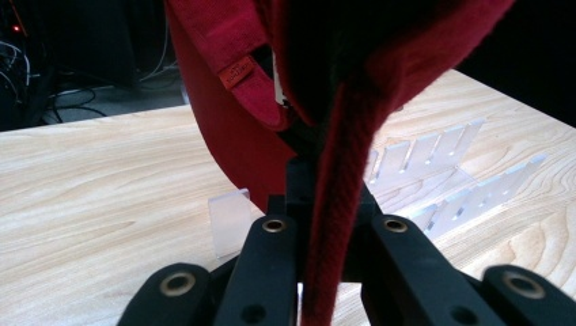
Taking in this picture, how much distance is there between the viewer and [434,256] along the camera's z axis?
2.51 inches

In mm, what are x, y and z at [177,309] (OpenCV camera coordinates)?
(-20, 26, 52)

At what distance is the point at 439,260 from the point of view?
0.062 metres

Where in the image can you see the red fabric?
(231,122)

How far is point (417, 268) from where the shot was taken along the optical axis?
0.197 ft

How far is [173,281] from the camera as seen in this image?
59 mm

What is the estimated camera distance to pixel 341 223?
0.216 feet

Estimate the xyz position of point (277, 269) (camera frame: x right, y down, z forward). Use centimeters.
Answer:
(-0.2, 2.2, 6.1)

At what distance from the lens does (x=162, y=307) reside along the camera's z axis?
0.052 m

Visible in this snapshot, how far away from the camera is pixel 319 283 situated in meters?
0.073

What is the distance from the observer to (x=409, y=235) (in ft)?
0.232
